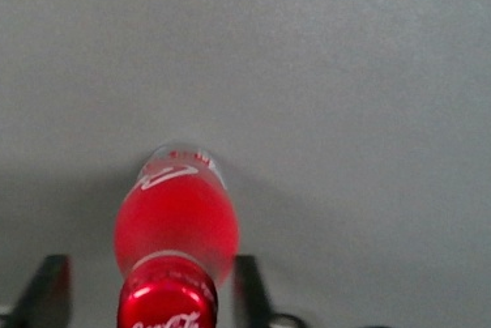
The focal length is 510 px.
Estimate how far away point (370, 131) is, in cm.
30.5
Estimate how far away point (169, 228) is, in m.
0.18
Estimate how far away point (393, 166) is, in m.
0.31
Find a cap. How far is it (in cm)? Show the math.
Pixel: (167, 294)
Edges: (118, 313), (216, 313)
Size in the image = 216 - 118 = 98 px
Actual size ~ 2.6 cm
Depth = focal length * actual size / size in the image = 510 * 2.6 / 98 = 13.5 cm
